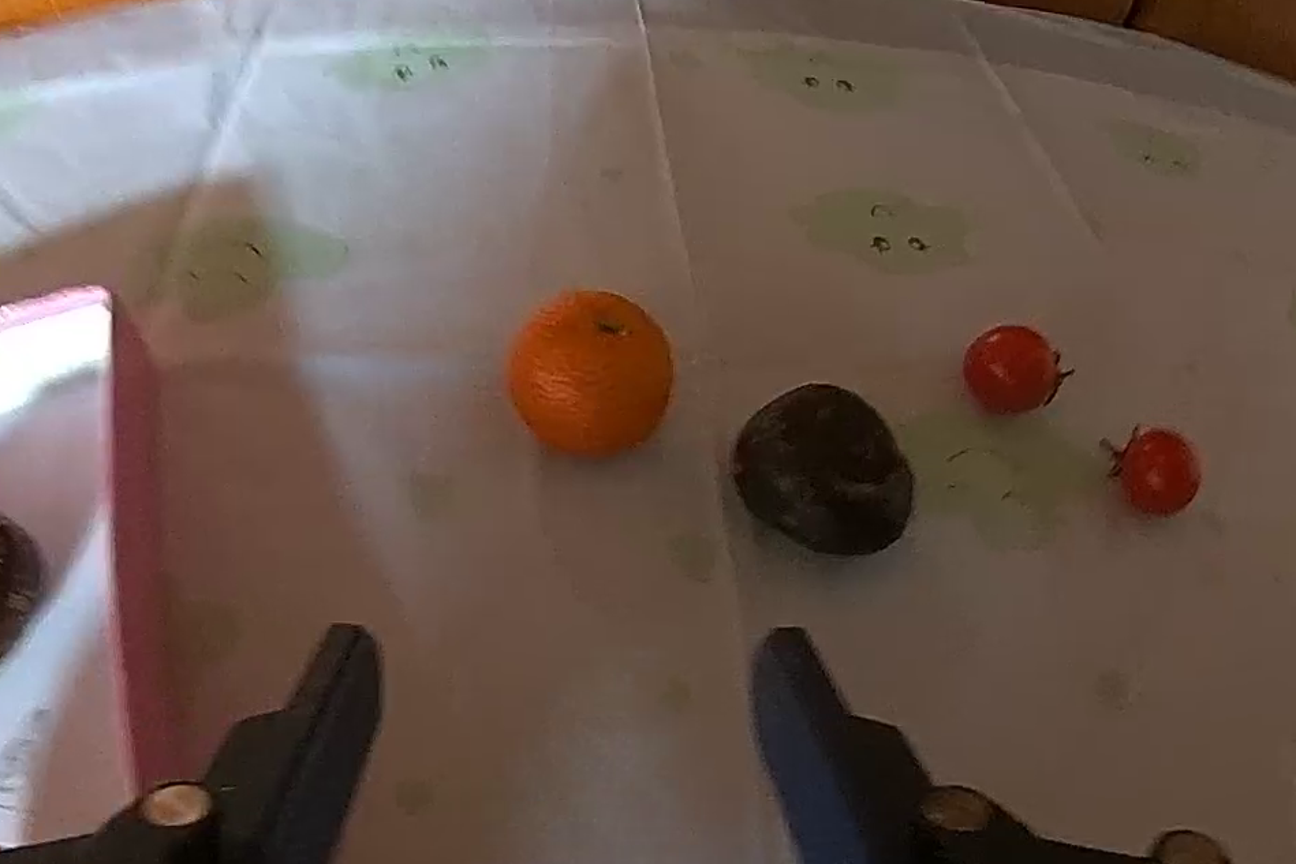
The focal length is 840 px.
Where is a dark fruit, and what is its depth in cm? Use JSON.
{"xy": [824, 468], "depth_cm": 18.2}
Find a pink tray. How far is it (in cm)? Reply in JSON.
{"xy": [139, 505], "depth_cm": 17.9}
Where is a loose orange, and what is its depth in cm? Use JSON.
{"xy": [592, 373], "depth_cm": 18.7}
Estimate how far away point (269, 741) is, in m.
0.087
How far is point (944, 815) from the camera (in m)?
0.073
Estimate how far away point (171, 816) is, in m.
0.071
